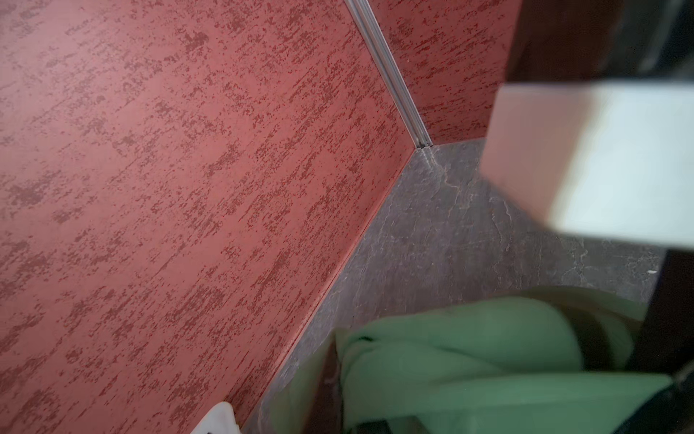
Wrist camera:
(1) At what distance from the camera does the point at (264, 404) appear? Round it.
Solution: about 45 cm
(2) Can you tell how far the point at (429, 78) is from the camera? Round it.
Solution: about 61 cm
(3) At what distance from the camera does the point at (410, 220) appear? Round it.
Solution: about 53 cm
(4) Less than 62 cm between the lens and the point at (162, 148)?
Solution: yes
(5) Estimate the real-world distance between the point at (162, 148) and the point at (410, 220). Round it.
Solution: about 45 cm
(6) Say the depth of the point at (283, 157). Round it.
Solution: about 48 cm
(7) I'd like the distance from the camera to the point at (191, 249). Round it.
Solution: about 39 cm
